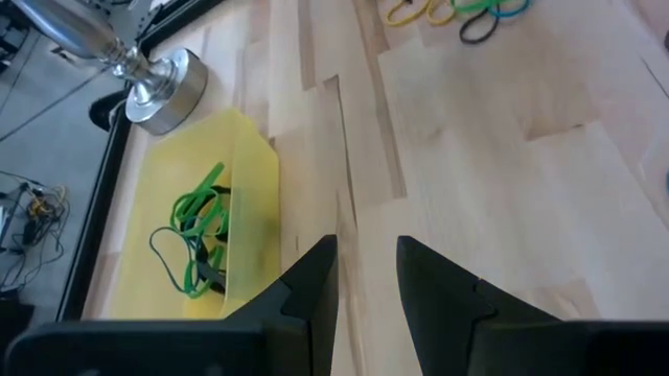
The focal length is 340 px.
Input: Find the depth of the point at (363,38).
Output: about 34.7 cm
Input: What is the distance between the camera and the point at (3,211)?
Output: about 258.5 cm
Input: Can you tell if the point at (445,155) is closer to the camera than the point at (33,146)? True or false?
Output: true
Input: Camera distance of the point at (276,306)?
Output: about 6.2 cm
Input: how far apart the point at (204,181) and the point at (363,38)
Output: about 22.0 cm
Input: Say how far the point at (3,211) is from the point at (445,155).
Output: about 353.9 cm
